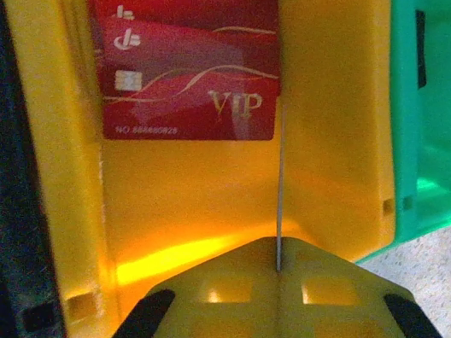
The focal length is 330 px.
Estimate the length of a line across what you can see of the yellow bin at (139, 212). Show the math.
Physical size: about 11.8 cm
Edges: (33, 135), (390, 128)
Size in pixels = sqrt((390 - 33)^2 + (135 - 128)^2) = 357 px
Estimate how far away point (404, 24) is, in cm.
12.7
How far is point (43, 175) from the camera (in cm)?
8.3
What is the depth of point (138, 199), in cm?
16.1
